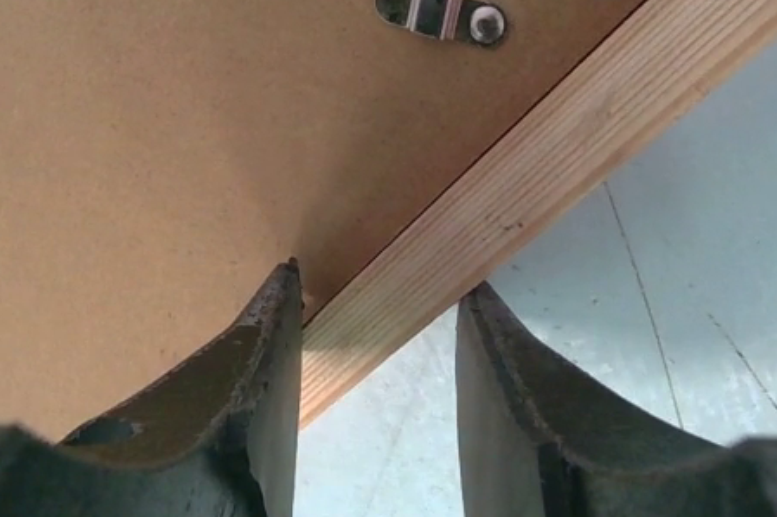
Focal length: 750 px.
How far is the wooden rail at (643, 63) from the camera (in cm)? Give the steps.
True size: about 1.6 cm
Endpoints: (616, 30), (683, 112)
Size in pixels = sqrt((683 - 616)^2 + (112 - 30)^2) = 106 px
Distance from the camera = focal length * true size / size in pixels = 750 * 1.6 / 106 = 11.3 cm
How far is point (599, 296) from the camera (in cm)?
14.3
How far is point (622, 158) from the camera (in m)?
0.120
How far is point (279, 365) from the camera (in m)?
0.107
